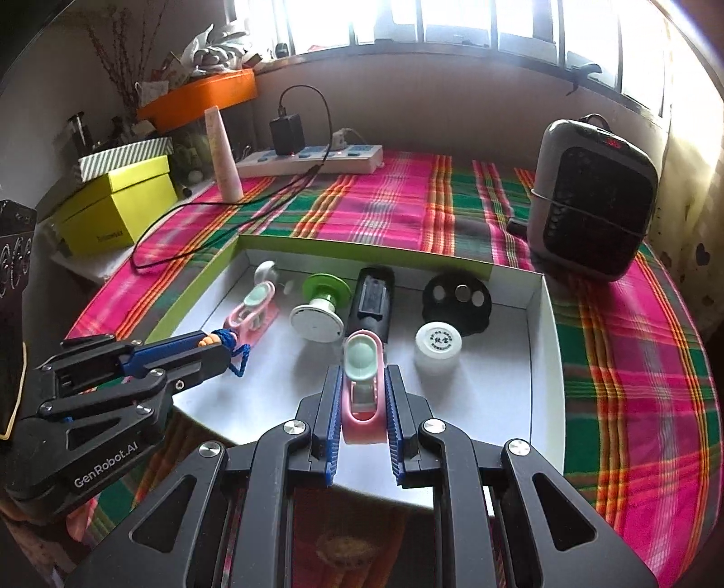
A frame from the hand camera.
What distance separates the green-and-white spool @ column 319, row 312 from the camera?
Depth: 0.156 m.
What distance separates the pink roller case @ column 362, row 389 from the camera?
Depth: 0.106 m.
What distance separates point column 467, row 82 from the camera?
Depth: 0.361 m.
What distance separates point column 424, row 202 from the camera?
Depth: 0.301 m.
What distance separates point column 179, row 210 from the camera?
Depth: 0.373 m.
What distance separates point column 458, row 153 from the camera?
Depth: 0.462 m.
